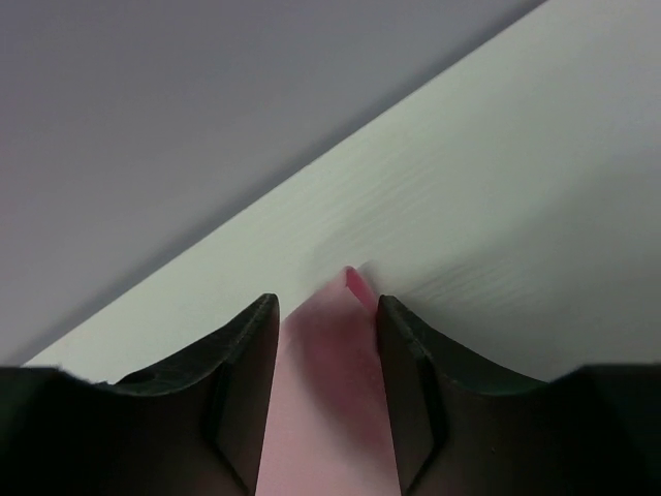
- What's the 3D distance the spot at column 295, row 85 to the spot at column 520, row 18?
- Approximately 8.3 cm.
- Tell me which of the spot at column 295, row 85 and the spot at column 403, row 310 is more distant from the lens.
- The spot at column 295, row 85.
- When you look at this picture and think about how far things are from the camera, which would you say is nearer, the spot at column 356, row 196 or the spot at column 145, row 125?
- The spot at column 145, row 125.
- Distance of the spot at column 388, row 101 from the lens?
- Approximately 16.3 cm.
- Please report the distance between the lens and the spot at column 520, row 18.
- Approximately 14.2 cm.
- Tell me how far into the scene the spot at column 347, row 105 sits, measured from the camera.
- Approximately 16.1 cm.
